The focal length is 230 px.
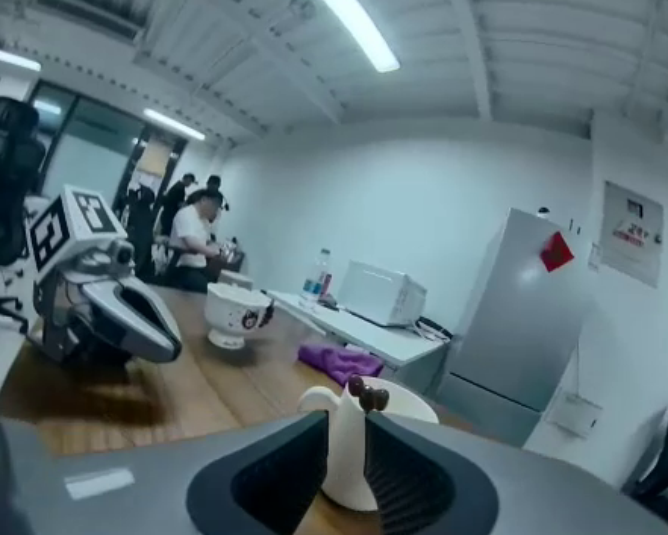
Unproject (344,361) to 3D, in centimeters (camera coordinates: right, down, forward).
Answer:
(1.8, 16.9, 38.8)

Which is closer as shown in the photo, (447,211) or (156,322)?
(156,322)

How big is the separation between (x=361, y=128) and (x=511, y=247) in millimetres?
2155

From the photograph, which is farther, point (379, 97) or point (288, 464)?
point (379, 97)

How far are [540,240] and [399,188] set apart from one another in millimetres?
1293

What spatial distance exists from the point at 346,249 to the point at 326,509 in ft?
6.56

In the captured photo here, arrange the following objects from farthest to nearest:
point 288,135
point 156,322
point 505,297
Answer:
1. point 288,135
2. point 505,297
3. point 156,322

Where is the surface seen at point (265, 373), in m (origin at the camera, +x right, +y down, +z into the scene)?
(-0.104, 0.154, 0.310)

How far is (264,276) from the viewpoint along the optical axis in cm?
268.9

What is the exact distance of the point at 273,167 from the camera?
3.13 meters

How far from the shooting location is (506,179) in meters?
1.41

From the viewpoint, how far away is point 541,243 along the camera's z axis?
787mm

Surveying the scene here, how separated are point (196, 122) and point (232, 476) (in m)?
5.24

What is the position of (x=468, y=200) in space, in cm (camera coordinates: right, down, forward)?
(98.6, -52.6, 154.6)

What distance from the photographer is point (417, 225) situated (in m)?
1.74

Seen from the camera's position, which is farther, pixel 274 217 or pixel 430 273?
pixel 274 217

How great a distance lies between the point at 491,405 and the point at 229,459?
1146mm

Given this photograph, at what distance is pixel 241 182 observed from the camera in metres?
3.56

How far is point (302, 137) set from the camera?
2948 mm

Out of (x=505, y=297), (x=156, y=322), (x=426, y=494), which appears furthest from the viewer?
(x=505, y=297)

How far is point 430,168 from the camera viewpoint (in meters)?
1.79

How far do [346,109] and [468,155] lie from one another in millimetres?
1592

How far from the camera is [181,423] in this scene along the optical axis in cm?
15.7
